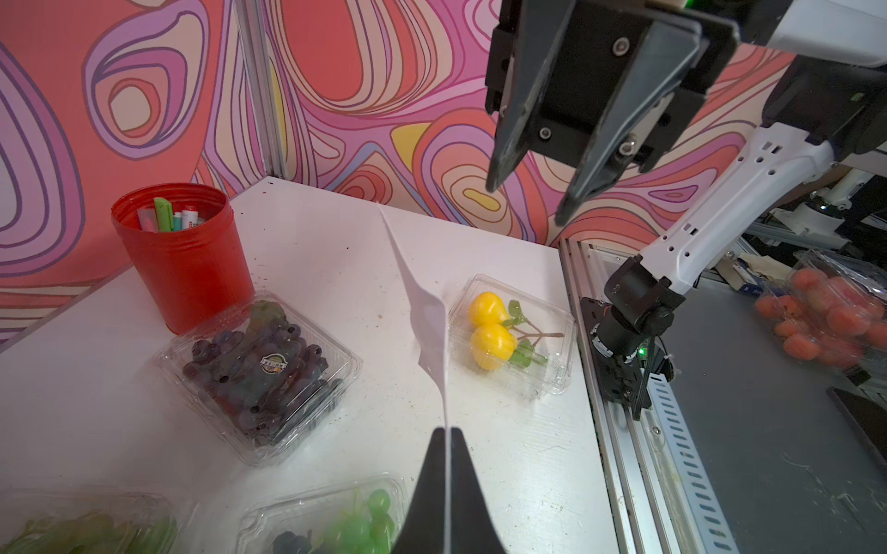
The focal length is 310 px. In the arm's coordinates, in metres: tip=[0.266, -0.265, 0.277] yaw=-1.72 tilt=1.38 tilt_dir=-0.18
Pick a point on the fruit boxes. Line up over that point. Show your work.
Fruit boxes: at (260, 379)
Going straight down, the gripper lands: below the image
Error right in the image ≈ -0.156 m
Error up in the image ≈ 0.140 m
Image right, in the arm's axes = (cos(yaw), sin(yaw)) = (cos(-1.72), sin(-1.72)) = (-0.149, -0.989)
Image up, in the arm's axes = (-sin(yaw), cos(yaw)) = (0.989, -0.149)
Move = error right · image right + error up · image up = -0.156 · (-0.149, -0.989) + 0.140 · (0.989, -0.149) = (0.162, 0.133) m
Target = tip + move = (0.266, -0.265) + (0.162, 0.133) = (0.428, -0.132) m
Distance to move = √(0.162² + 0.133²) = 0.210 m
Lined up before the move (within 0.02 m)? 0.210 ≥ 0.02, so no
